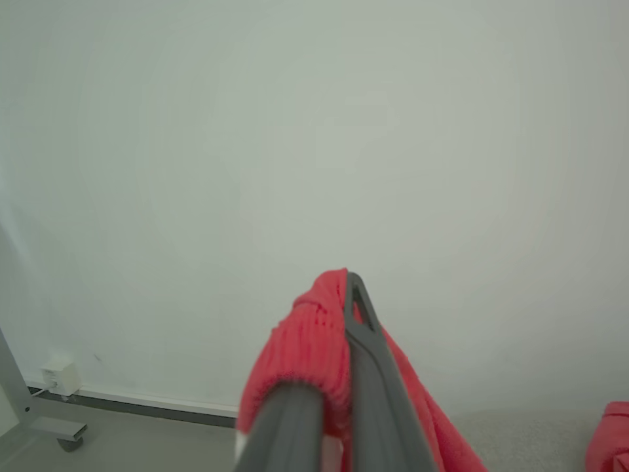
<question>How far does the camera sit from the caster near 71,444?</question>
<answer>80.5 centimetres</answer>
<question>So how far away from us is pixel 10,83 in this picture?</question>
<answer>74.4 centimetres</answer>
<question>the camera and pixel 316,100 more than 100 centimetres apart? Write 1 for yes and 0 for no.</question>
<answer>0</answer>
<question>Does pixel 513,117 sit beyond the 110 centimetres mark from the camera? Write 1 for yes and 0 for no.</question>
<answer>0</answer>
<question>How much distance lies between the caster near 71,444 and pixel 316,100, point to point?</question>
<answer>102.2 centimetres</answer>
